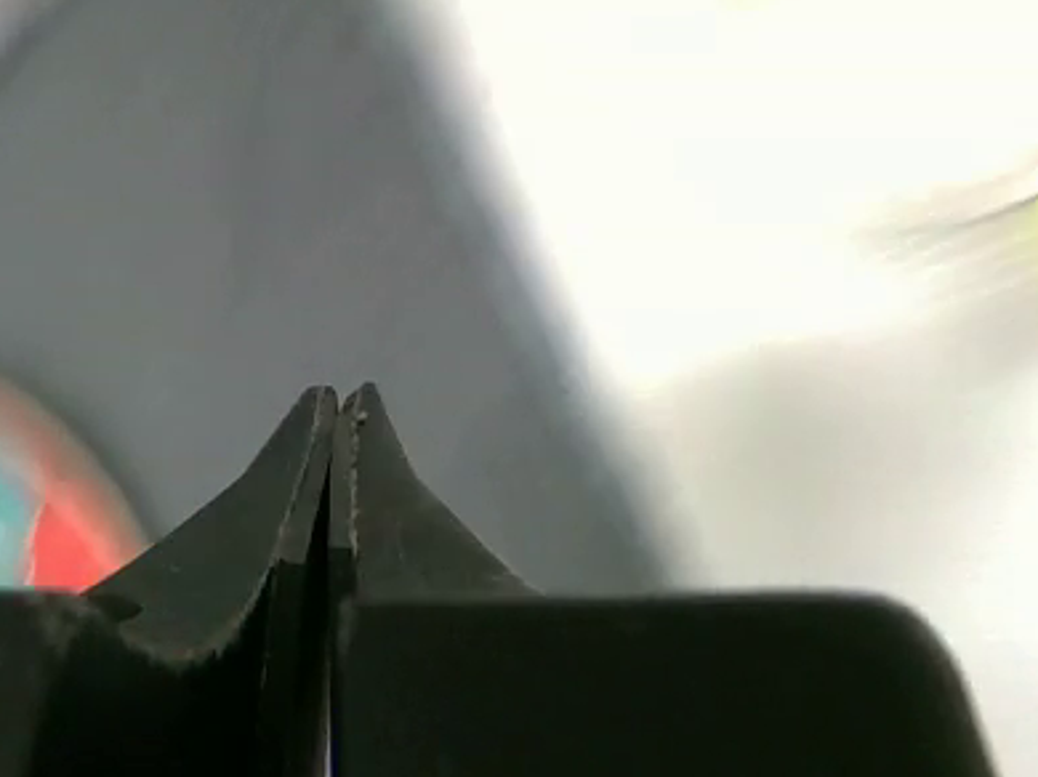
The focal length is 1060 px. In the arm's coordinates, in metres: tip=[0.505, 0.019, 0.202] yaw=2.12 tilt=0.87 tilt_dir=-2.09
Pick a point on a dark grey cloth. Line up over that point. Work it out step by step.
Dark grey cloth: at (190, 211)
Spot straight below the gripper: (667, 263)
Gap right in the picture ~ -0.163 m
Gap up in the picture ~ 0.011 m
Picture right, in the arm's axes = (cos(yaw), sin(yaw)) = (cos(2.12), sin(2.12)) = (-0.522, 0.853)
Picture up, in the arm's axes = (-sin(yaw), cos(yaw)) = (-0.853, -0.522)
Move = gap right * picture right + gap up * picture up = -0.163 * (-0.522, 0.853) + 0.011 * (-0.853, -0.522) = (0.076, -0.145) m
Goal = tip + move = (0.505, 0.019) + (0.076, -0.145) = (0.581, -0.126) m
Length of the move = sqrt(0.076**2 + (-0.145)**2) = 0.164 m
Lined up to begin with (within 0.02 m)? 0.164 >= 0.02, so no
